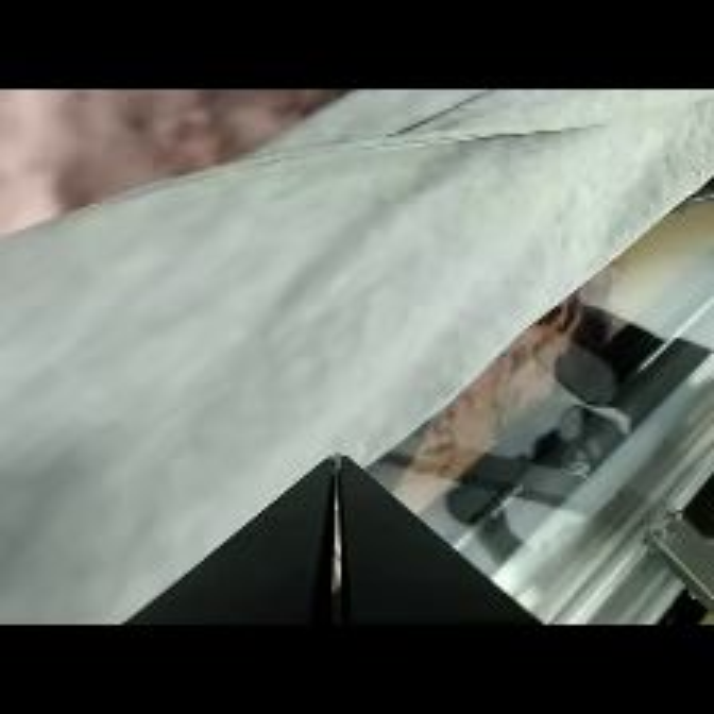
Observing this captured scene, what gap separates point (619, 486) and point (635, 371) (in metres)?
0.101

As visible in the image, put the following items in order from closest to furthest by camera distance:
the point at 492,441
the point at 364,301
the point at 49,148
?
the point at 49,148, the point at 364,301, the point at 492,441

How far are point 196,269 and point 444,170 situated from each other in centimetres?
11.9

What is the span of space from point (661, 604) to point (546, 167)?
0.471 metres

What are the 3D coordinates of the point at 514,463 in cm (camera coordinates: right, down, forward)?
(11.0, 5.7, 46.1)

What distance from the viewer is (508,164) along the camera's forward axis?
0.341m

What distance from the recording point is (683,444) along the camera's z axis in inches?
24.01

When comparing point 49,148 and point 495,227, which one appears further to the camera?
point 495,227

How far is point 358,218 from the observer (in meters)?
0.297

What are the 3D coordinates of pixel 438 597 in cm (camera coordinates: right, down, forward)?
(1.5, 3.2, 10.6)

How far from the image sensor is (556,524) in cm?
52.3

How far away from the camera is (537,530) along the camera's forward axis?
0.508 meters

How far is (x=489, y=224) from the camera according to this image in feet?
1.120

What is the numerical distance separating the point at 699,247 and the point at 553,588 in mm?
255

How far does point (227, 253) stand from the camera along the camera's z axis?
0.879ft

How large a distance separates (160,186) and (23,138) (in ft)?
0.148

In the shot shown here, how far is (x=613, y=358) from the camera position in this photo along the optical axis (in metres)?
0.487

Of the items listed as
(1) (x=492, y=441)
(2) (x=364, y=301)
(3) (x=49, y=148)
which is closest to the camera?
(3) (x=49, y=148)

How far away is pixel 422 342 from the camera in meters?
0.332

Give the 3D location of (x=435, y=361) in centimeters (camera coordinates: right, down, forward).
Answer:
(4.5, -0.3, 34.0)

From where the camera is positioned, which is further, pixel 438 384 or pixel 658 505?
pixel 658 505

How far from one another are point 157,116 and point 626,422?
1.359 feet

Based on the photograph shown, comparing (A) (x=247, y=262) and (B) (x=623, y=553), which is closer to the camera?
(A) (x=247, y=262)
